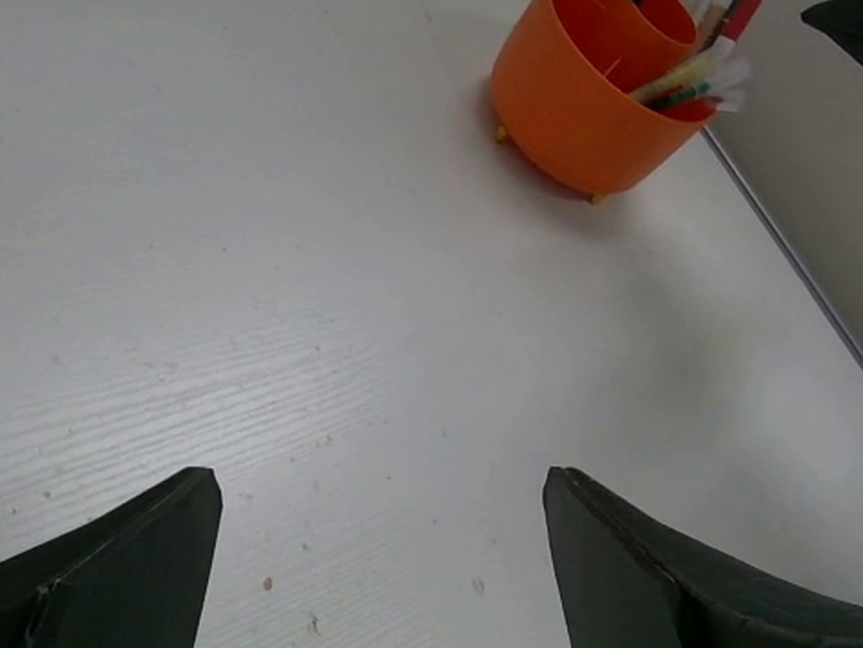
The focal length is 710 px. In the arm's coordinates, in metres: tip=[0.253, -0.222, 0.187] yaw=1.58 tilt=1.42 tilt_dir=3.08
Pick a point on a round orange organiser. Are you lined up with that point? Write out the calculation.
Round orange organiser: pixel (577, 53)
Spot straight below the gripper: (207, 641)
Gap right in the image ≈ 0.161 m
Gap up in the image ≈ 0.348 m
Image right, in the arm's axes = (cos(yaw), sin(yaw)) = (cos(1.58), sin(1.58)) = (-0.009, 1.000)
Image up, in the arm's axes = (-sin(yaw), cos(yaw)) = (-1.000, -0.009)
Move = gap right * image right + gap up * image up = 0.161 * (-0.009, 1.000) + 0.348 * (-1.000, -0.009) = (-0.349, 0.158) m
New position = tip + move = (0.253, -0.222) + (-0.349, 0.158) = (-0.096, -0.064) m
Distance to move = sqrt((-0.349)^2 + 0.158^2) = 0.383 m
Lined up (within 0.02 m)? 0.383 >= 0.02, so no
